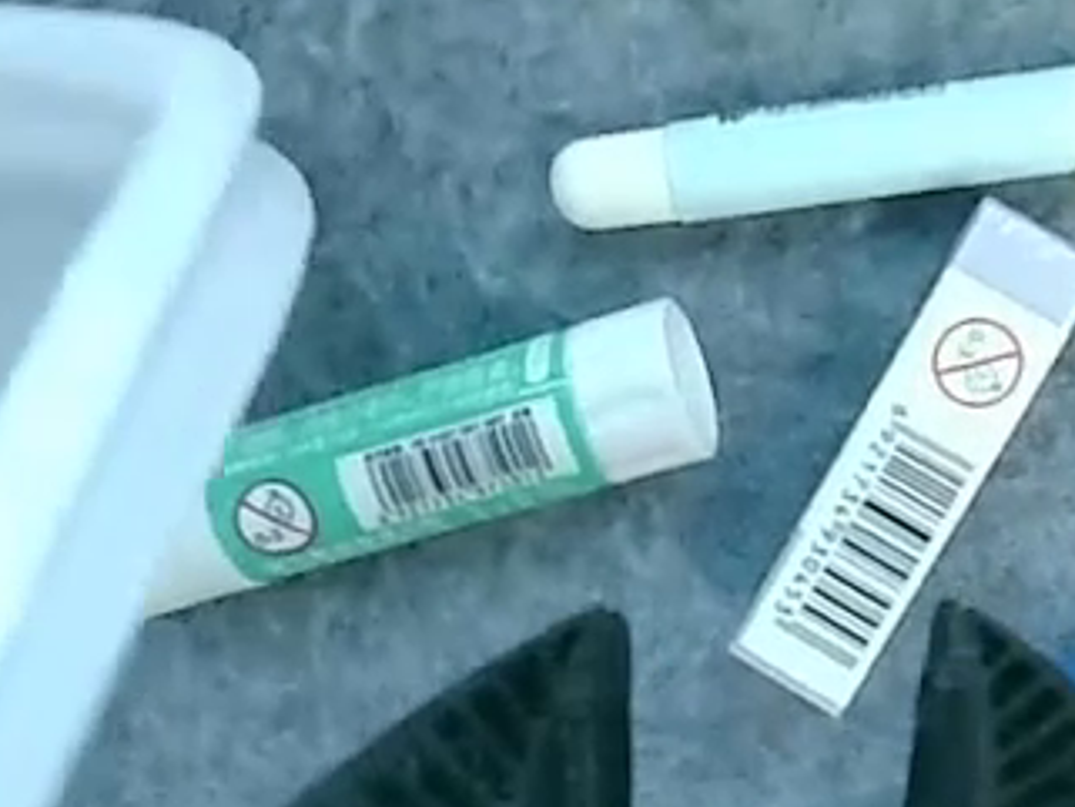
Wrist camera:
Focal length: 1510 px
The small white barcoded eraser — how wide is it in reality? Approximately 1.6 centimeters.
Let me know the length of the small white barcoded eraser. Approximately 6.0 centimeters.
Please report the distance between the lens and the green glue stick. Approximately 17.6 centimeters.
